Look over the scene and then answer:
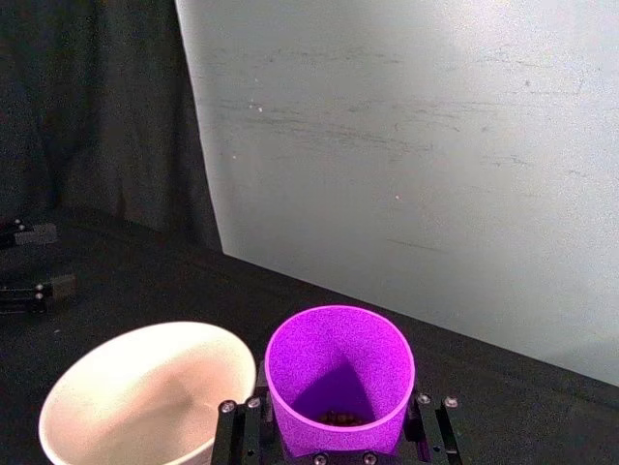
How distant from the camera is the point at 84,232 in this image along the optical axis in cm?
66.7

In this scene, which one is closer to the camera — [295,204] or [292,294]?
[292,294]

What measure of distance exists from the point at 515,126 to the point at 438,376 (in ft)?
1.35

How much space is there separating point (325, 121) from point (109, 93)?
0.45 metres

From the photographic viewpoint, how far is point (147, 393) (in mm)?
304

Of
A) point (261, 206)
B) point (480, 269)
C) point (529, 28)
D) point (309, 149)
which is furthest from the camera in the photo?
point (261, 206)

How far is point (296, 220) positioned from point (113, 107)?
454mm

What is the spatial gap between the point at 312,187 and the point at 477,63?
378 millimetres

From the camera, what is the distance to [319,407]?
0.17m

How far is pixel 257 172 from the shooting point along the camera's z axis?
2.885 feet

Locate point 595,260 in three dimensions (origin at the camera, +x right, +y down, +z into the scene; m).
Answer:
(0.442, 0.042, 0.582)

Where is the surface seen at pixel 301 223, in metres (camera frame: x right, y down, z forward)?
(-0.017, -0.022, 0.861)

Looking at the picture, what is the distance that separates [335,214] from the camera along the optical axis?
0.80m

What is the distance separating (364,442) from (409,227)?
63.8 centimetres

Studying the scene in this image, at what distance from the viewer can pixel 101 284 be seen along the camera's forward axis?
516 mm

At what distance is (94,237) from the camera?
2.117ft

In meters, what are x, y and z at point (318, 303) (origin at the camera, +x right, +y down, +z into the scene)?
(0.012, 0.086, 0.467)

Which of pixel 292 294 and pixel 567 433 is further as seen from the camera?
pixel 292 294

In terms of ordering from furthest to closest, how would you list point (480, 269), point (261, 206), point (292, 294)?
point (261, 206)
point (480, 269)
point (292, 294)

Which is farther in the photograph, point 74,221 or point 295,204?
point 295,204

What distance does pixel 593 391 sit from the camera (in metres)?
0.34

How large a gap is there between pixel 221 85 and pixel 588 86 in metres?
0.68

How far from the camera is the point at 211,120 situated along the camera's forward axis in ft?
2.96
